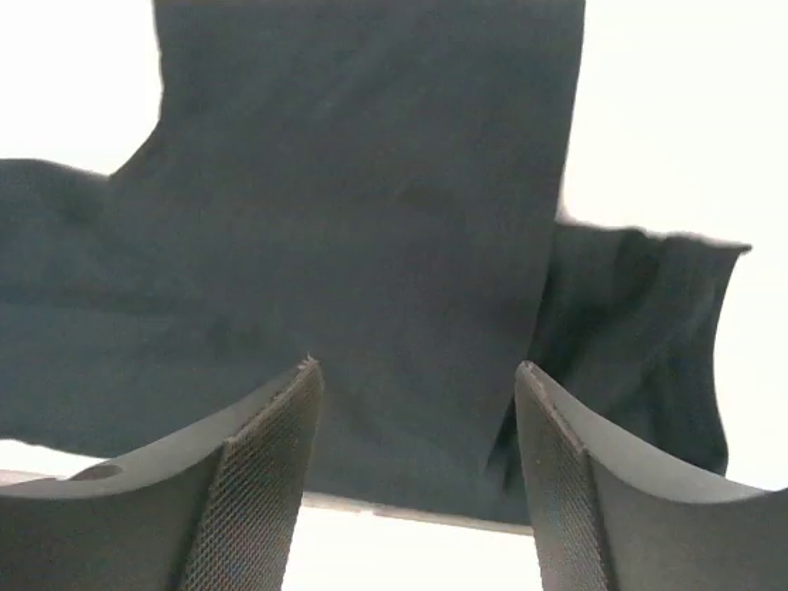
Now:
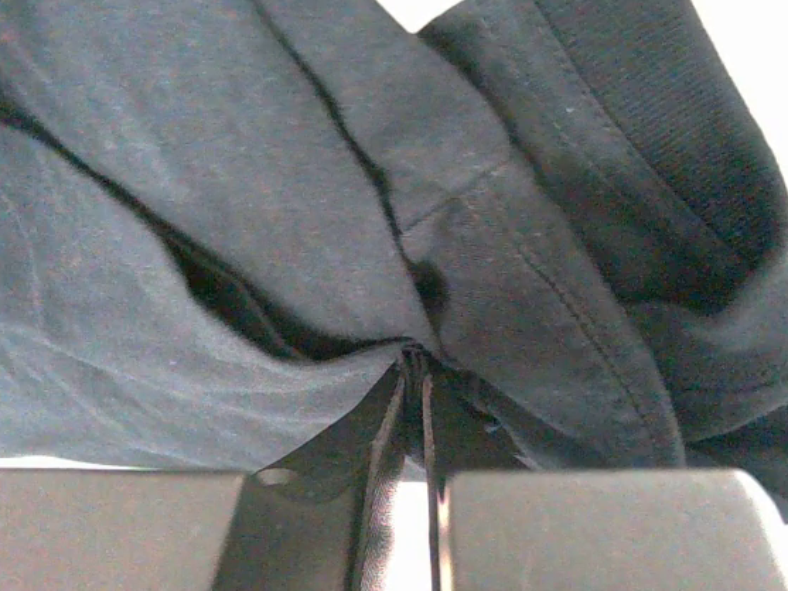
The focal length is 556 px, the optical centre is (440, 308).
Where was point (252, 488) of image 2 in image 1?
on the gripper
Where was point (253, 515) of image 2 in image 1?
on the gripper
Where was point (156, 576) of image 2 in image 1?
on the gripper
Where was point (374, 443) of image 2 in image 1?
on the gripper
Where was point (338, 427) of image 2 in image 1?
on the gripper
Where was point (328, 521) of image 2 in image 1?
on the gripper
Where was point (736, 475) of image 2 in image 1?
on the gripper
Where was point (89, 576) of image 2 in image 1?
on the gripper
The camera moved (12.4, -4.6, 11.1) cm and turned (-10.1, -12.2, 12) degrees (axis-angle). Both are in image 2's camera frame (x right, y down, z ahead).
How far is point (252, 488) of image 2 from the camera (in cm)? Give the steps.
In image 1: it moves with the camera, so can't triangulate
Depth by eye ≈ 4.1 cm
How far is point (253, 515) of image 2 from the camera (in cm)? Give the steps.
In image 1: it moves with the camera, so can't triangulate
Depth by eye ≈ 4.3 cm
